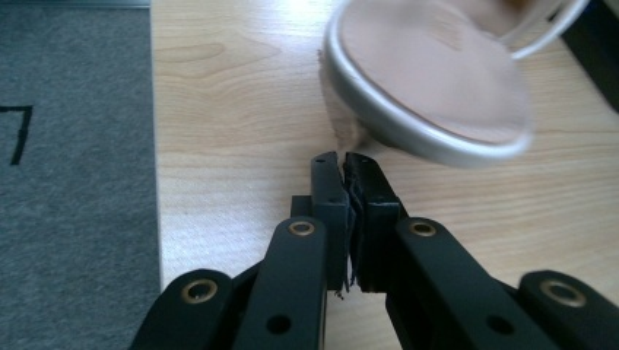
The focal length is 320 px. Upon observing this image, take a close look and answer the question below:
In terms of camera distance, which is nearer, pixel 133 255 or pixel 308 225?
pixel 308 225

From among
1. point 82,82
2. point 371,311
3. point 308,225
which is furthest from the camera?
point 82,82

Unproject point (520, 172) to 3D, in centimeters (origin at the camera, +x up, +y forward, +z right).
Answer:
(0.1, 14.7, 9.9)

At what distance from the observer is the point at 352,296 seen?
0.357 feet

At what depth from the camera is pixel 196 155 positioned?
0.118 meters

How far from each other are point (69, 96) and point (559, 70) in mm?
991

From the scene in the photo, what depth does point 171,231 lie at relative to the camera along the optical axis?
106 mm

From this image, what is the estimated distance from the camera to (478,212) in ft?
0.438

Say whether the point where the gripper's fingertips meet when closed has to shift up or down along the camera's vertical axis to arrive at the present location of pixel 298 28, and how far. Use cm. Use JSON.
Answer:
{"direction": "up", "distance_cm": 7.5}

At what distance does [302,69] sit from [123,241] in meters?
0.703

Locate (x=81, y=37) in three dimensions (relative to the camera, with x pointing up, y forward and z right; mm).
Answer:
(388, 881, -642)

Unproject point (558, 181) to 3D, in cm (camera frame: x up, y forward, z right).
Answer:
(-0.3, 15.0, 11.9)

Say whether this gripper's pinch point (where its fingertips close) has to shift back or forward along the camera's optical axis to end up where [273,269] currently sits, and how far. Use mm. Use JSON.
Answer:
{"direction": "back", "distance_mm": 50}

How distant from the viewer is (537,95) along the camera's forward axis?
17.3cm

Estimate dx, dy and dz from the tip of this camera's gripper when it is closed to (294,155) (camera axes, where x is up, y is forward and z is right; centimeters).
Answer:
(1.0, 1.5, -1.6)

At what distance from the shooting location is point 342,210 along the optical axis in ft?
0.258

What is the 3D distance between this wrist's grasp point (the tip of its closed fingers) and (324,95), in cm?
4.9

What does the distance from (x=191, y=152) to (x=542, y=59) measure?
0.204m

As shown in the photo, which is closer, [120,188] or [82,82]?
[120,188]

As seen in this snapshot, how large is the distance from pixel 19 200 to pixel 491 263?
0.900m

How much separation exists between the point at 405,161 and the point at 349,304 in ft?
0.210

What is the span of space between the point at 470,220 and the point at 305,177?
0.233 feet

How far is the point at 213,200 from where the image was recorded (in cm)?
11.3

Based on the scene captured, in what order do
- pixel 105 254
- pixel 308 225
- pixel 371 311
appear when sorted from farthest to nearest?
pixel 105 254 → pixel 371 311 → pixel 308 225

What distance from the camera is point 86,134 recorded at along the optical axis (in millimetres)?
771

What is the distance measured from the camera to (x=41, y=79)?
2.651 feet

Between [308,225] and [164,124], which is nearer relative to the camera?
[308,225]
